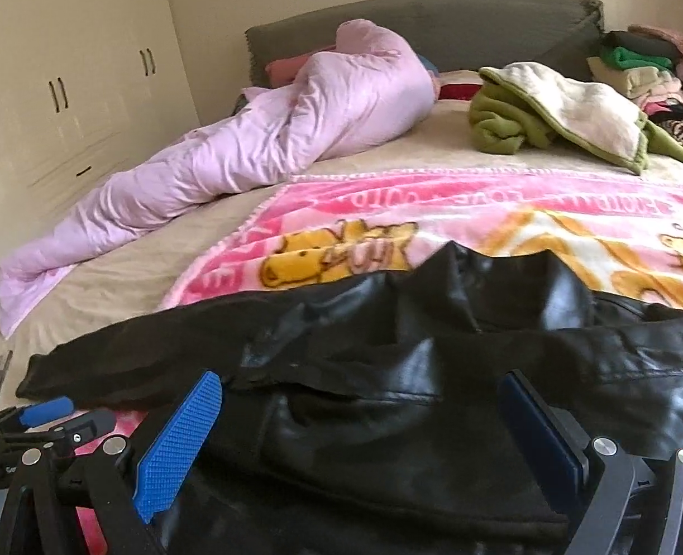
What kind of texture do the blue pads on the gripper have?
A fine raised grid

how far away is the grey headboard located at (418,19) from pixel (526,37)
0.600 m

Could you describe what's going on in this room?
This is a bedroom with a large bed covered in loose bedding and clothes, including a bunched-up lilac duvet, a pink patterned blanket and a shiny black garment. Pale cupboards stand along the left wall, and folded fabrics are piled at the far right. A gripper with blue pads reaches in from the bottom of the view.

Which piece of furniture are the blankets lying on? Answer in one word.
Bed

the depth at the rumpled pink duvet located at (262,136)?
0.780 m

